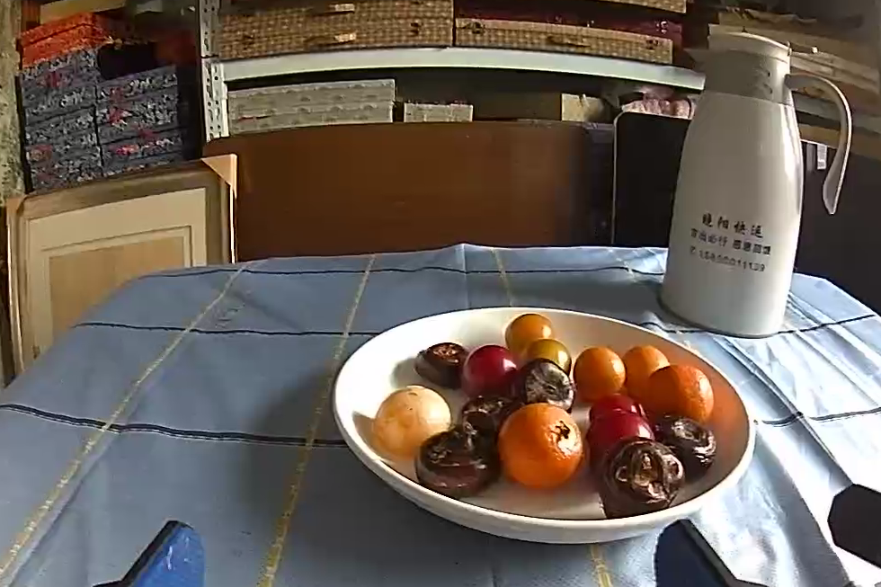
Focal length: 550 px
(1) Which side of the image is free of the white plate seen at 578,502, right or left?
Solution: left
(2) If something were placed exactly halfway between the white jug and the orange seen at 538,445, would it appear to the right of the white jug?
Solution: no
(3) If the robot exchanged the positions of the white jug and the orange seen at 538,445, would the white jug appear on the left or right of the orange seen at 538,445?
Solution: left
(4) Sweeping a ruler's edge top-to-bottom across the picture, which object does it meet first, the orange seen at 538,445 or the white jug?
Solution: the white jug
(5) The white plate seen at 578,502 lands on which side, left or right, if the image is flipped side-to-side?
Solution: left
(6) Sweeping your gaze down the frame from its upper edge, which would you notice first, the white jug or the orange seen at 538,445?
Solution: the white jug
